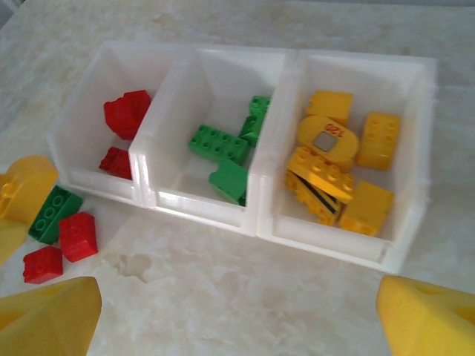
[request] Distance from the end of the fingers to the loose green lego, please. No need to be exact. Use a full sentence.
[reply] The loose green lego lies roughly 34 centimetres from the fingertips.
[request] Quick one: lateral offset from the jaws to the containers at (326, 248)? No need to be exact. Use a full sentence.
[reply] The side-to-side move that centers the gripper on the containers is 8 centimetres right.
[request] how far ahead along the gripper direction is the containers
No need to be exact. Use a full sentence.
[reply] The axial distance from the jaws to the containers is 13 centimetres.
